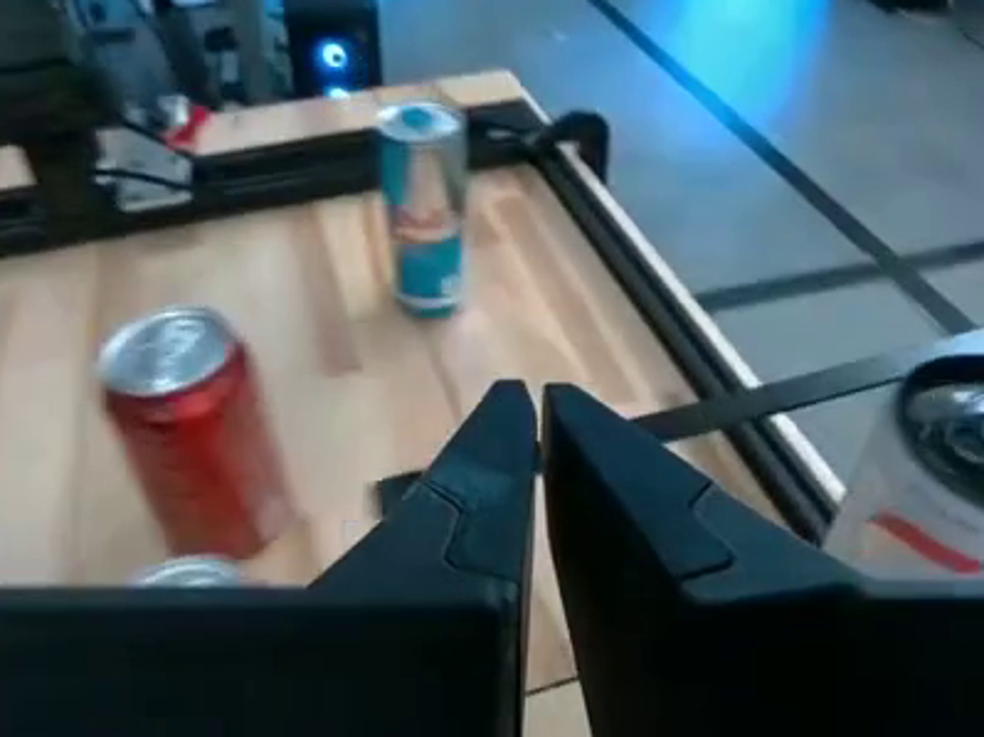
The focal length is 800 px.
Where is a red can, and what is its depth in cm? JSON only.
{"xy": [181, 390], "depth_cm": 32.4}
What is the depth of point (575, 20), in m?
3.13
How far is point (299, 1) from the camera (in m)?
2.07
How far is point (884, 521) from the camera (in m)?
0.20
